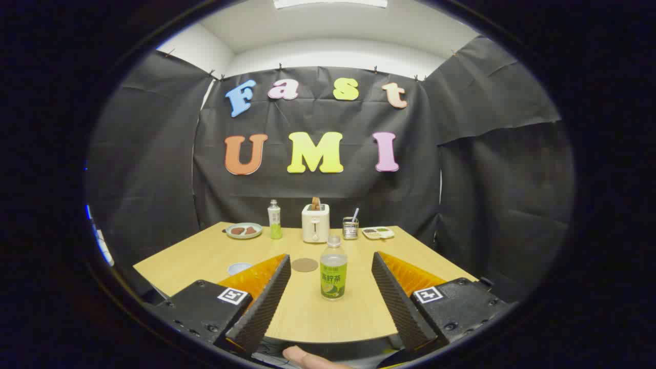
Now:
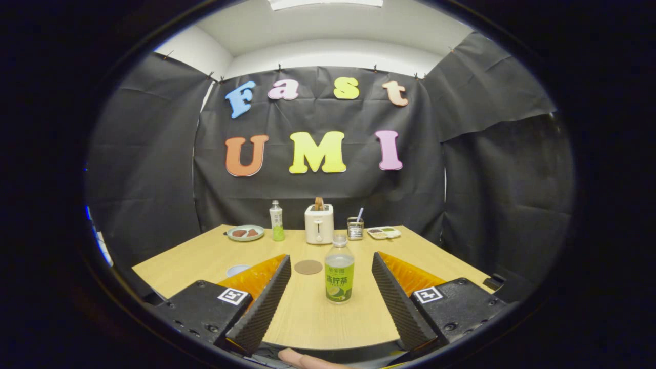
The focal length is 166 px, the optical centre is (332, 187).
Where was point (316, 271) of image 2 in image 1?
[312, 269]
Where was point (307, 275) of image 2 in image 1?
[303, 272]
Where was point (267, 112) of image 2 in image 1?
[266, 111]
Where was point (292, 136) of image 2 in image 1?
[291, 136]
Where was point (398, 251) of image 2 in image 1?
[393, 251]
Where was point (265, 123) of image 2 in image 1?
[264, 122]
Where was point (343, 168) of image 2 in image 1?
[340, 168]
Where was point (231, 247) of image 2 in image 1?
[229, 244]
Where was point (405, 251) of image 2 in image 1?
[398, 251]
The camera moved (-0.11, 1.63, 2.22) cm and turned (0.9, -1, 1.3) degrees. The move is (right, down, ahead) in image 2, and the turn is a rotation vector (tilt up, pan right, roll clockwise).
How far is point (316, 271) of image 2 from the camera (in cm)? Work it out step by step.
In image 1: (312, 269)
Lens distortion: too large to triangulate
Depth ≈ 44.3 cm
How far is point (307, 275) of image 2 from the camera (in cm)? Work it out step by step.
In image 1: (303, 272)
Lens distortion: too large to triangulate
Depth ≈ 41.7 cm
